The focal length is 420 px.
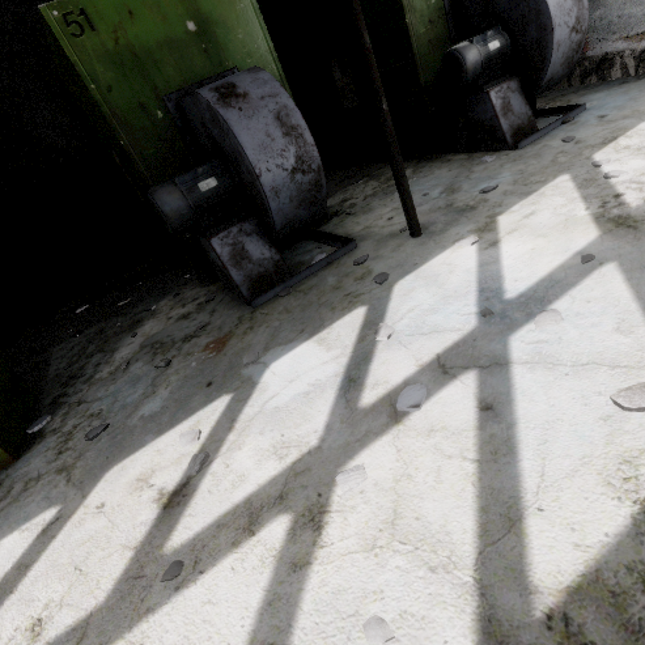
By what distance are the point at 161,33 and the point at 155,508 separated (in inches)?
180

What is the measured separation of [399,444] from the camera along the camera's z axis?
2.15 m

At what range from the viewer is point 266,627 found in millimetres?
1646

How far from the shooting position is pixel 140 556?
222 centimetres

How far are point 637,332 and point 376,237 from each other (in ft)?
9.84

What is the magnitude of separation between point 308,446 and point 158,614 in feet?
3.40

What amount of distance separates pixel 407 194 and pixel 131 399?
3170mm

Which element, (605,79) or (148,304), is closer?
(148,304)

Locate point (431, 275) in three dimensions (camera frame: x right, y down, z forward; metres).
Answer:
(0.93, -0.39, 3.53)

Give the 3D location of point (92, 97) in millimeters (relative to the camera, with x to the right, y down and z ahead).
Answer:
(-2315, -2266, 4537)

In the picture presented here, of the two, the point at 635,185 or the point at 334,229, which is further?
the point at 334,229

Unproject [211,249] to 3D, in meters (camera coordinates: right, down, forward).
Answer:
(-1.13, -0.74, 4.45)

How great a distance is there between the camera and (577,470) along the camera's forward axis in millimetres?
1659

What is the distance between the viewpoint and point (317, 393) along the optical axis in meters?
2.80

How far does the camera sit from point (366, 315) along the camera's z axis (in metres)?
3.39

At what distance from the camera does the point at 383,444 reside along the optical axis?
2.20m

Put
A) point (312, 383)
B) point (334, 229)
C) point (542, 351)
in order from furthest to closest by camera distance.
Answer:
point (334, 229)
point (312, 383)
point (542, 351)

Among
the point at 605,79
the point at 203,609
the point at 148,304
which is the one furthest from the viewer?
the point at 605,79

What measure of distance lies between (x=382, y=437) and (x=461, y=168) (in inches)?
183

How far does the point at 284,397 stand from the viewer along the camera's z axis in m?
2.90

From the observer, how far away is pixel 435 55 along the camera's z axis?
19.6ft

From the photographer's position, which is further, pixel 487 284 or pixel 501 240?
pixel 501 240

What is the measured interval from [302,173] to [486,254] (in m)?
1.86
